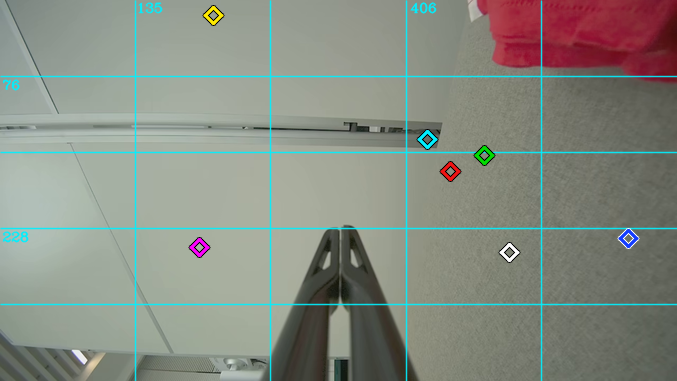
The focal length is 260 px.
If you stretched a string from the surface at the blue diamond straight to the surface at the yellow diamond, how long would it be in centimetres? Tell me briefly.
Best guess: 68.2 cm.

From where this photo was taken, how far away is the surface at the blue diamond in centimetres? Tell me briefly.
11.9 cm.

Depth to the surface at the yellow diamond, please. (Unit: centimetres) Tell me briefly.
50.8 cm.

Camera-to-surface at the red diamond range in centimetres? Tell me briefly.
Its depth is about 33.1 cm.

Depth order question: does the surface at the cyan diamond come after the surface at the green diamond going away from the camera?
yes

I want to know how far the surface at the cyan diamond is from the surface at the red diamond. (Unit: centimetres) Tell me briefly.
That's roughly 33.5 cm.

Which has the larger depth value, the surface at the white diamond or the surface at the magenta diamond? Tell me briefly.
The surface at the magenta diamond is further.

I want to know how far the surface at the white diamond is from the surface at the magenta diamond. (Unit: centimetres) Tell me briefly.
approx 78.6 cm

